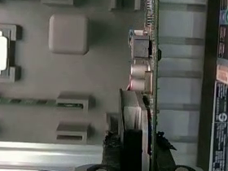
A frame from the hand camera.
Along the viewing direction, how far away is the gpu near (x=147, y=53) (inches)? Looking through the camera, the gpu near (x=147, y=53) is about 5.9 in away.
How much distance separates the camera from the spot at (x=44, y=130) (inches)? The spot at (x=44, y=130) lies at roughly 15.2 in from the camera.
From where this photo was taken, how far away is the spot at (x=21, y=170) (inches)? The distance from the camera to the spot at (x=21, y=170) is 15.8 in.
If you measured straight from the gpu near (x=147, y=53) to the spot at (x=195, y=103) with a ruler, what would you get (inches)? The segment joining the gpu near (x=147, y=53) and the spot at (x=195, y=103) has a length of 10.1 in.
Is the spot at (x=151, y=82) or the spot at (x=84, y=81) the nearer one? Looking at the spot at (x=151, y=82) and the spot at (x=84, y=81), the camera sits closer to the spot at (x=151, y=82).
